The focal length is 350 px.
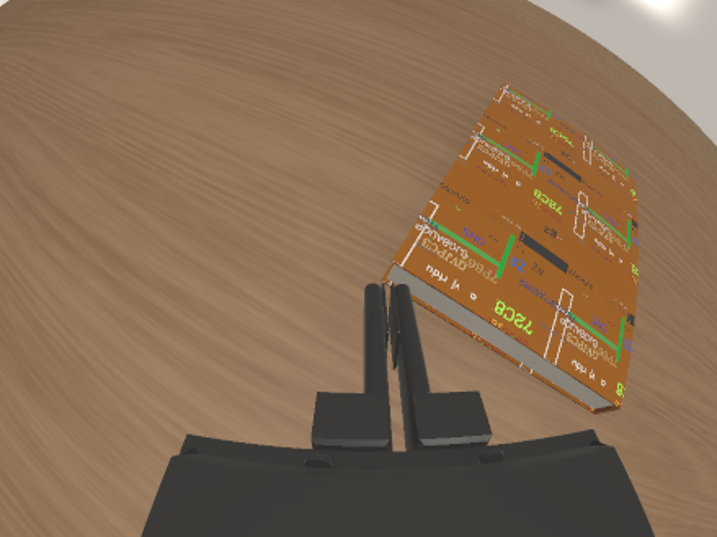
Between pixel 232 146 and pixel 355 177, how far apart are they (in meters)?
0.070

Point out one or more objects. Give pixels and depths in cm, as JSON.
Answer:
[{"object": "book", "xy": [533, 250], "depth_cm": 15.3}]

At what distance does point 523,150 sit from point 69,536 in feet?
1.004

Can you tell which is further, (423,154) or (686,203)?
(686,203)

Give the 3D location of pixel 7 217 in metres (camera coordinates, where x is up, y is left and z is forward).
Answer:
(0.030, 0.209, 0.130)

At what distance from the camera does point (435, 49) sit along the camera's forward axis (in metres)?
0.267

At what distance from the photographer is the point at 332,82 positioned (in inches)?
8.48

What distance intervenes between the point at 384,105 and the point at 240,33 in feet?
0.490

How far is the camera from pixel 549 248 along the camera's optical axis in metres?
0.156

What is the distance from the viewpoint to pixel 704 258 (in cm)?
22.5

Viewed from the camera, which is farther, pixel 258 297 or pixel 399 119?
pixel 399 119

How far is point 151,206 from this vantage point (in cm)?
15.1

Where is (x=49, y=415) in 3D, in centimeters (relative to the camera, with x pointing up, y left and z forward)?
(-6.3, 13.2, 9.8)

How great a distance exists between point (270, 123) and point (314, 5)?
20.2cm

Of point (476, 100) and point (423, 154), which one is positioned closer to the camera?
point (423, 154)

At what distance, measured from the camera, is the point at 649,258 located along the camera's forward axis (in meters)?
0.200

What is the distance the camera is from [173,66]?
20.5 centimetres

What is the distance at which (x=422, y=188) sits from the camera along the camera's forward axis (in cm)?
18.3
